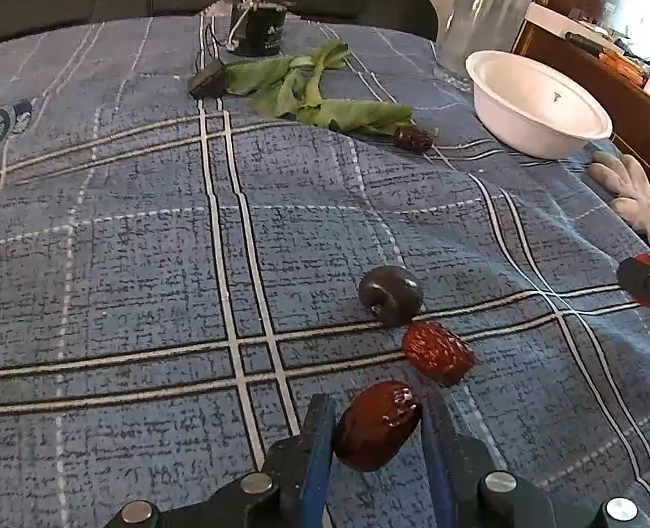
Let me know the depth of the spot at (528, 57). Somewhere near 0.906 metres.
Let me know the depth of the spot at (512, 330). Somewhere near 0.172 metres.
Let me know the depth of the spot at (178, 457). Somewhere near 0.112 metres.
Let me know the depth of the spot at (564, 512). Somewhere near 0.059 metres.
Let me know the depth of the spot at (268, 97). Somewhere near 0.284 metres.
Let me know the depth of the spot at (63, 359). Somewhere near 0.126 metres.
